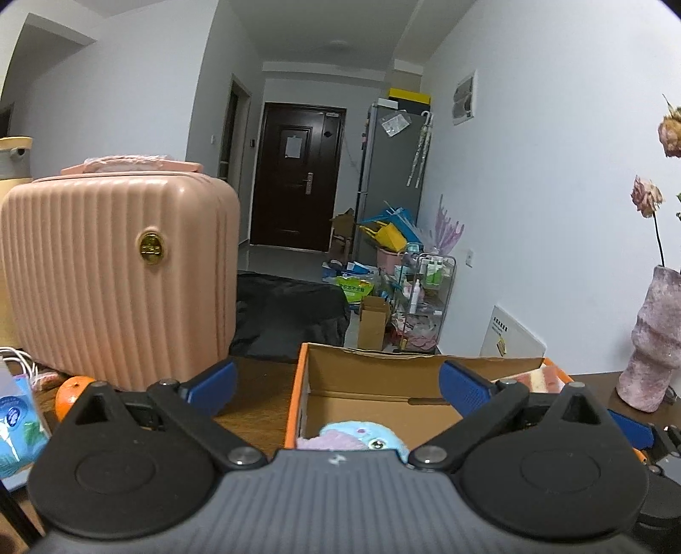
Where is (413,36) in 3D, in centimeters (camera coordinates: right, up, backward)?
(71.0, 234.7, -228.4)

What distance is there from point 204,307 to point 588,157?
1.144 m

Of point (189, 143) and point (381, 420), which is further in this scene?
point (189, 143)

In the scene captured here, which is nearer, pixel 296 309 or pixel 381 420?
pixel 381 420

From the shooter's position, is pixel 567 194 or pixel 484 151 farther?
pixel 484 151

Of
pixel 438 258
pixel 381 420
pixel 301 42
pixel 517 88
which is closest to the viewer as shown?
pixel 381 420

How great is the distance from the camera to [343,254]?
4168mm

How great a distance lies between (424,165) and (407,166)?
0.157 metres

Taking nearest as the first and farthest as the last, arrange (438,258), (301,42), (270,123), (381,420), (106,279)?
(106,279)
(381,420)
(438,258)
(301,42)
(270,123)

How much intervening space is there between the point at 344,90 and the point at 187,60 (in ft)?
8.635

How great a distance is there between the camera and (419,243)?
2.205m

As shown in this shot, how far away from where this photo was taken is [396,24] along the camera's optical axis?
2.278 metres

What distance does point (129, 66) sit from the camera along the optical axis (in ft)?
6.025

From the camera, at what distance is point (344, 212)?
4.584 m

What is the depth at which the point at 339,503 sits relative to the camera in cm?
4.6

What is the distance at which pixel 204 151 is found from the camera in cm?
250.6

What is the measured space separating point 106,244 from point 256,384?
238 millimetres

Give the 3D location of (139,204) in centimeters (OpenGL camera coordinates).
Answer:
(-16.5, 6.6, -22.1)

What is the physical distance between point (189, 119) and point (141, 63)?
2.758 feet

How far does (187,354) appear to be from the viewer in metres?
0.266

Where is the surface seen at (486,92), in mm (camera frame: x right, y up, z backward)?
(864, 1124, -1468)

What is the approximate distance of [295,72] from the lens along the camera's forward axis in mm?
3686

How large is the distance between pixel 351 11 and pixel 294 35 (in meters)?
0.917
